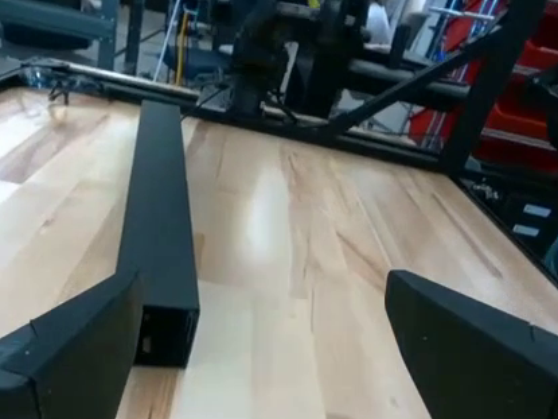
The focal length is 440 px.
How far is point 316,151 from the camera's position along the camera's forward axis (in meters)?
0.640

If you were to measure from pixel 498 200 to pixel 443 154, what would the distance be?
0.142 m

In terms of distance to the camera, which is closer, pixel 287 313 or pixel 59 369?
pixel 59 369

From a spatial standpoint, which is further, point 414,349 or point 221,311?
point 221,311

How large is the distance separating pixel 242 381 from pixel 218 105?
48.8cm

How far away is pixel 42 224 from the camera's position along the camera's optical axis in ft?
1.051

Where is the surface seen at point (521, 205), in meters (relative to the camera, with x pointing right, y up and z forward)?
(0.417, 0.007, 0.809)

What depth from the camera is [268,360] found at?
274 mm

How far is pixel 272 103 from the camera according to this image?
0.709 metres

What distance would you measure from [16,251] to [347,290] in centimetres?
25.3

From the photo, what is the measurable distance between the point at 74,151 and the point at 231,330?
276 millimetres

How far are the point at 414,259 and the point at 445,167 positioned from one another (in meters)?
0.364

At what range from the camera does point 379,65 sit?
42.59 inches

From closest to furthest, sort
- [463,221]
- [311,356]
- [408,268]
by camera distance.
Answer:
[311,356], [408,268], [463,221]

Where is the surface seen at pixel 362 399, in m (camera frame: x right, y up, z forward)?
(0.049, -0.115, 0.270)

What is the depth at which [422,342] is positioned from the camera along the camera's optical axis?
94 millimetres

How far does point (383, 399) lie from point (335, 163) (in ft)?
1.252

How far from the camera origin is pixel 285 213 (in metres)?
0.442

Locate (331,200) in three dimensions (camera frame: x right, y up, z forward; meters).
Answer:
(0.056, 0.010, 0.499)

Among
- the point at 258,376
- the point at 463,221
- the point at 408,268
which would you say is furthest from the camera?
the point at 463,221

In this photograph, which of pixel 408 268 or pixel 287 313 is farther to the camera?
pixel 408 268

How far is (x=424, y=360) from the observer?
0.307ft

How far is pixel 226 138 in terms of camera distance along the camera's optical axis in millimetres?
587
